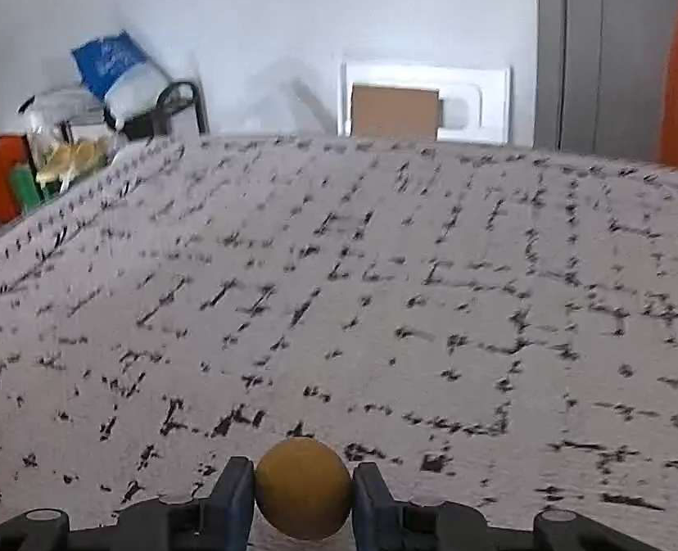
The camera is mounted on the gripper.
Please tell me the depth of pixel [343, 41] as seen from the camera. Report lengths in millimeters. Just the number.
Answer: 1619
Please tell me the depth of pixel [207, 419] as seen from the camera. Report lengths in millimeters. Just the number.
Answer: 207
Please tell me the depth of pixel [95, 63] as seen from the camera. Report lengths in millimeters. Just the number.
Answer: 1651
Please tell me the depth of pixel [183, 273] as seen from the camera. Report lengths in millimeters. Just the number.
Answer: 298
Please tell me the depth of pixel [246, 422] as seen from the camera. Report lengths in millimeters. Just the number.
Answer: 205
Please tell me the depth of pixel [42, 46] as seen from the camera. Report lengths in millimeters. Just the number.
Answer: 1919
